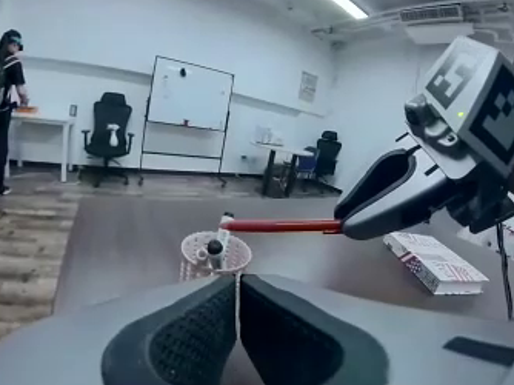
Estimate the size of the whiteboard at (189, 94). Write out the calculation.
Real size ≈ 114.3 cm
Endpoints: (151, 88), (228, 102)
Size in pixels = √((228 − 151)² + (102 − 88)²) = 78 px
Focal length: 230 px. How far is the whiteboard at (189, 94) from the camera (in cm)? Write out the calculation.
Distance = focal length × real size / size in pixels = 230 × 114.3 / 78 = 337.0 cm
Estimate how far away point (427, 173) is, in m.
0.155
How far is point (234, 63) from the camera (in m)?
3.542
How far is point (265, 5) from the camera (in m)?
3.526
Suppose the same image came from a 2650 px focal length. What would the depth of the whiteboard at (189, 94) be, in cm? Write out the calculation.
Distance = focal length × real size / size in pixels = 2650 × 114.3 / 78 = 3883.3 cm
